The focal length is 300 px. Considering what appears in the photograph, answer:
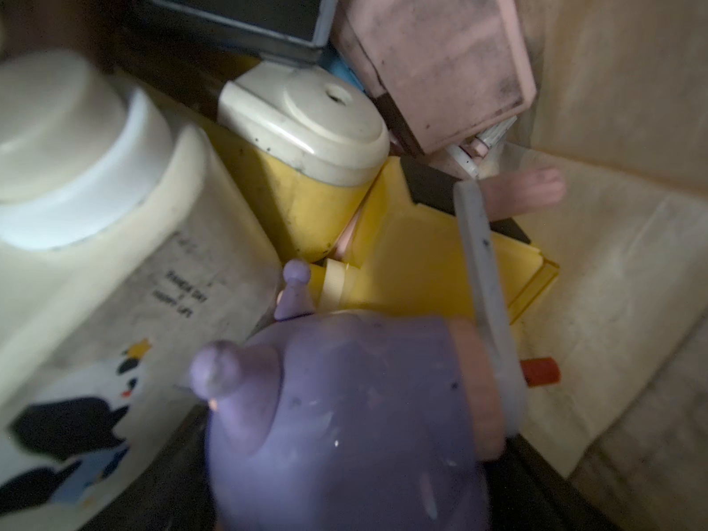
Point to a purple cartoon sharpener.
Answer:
[348,414]

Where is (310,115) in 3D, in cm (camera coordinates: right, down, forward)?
(-1.5, -4.8, 10.0)

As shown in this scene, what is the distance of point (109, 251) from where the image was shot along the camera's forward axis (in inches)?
2.39

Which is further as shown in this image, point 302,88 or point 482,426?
point 302,88

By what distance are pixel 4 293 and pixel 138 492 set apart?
0.148 feet

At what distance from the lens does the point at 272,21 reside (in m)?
0.095

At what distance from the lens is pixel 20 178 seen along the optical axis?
0.051 metres

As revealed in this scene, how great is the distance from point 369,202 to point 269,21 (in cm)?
6.7

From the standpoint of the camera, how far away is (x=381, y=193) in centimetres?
11.4

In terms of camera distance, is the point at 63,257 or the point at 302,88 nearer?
the point at 63,257

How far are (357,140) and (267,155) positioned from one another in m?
0.032

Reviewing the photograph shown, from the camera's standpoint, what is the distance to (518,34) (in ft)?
0.337

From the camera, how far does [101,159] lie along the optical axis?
2.23 inches

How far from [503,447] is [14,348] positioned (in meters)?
0.101

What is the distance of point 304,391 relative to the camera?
66 mm

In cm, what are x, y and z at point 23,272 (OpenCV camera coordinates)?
(-6.7, 0.1, 6.0)

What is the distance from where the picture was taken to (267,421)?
0.212 feet
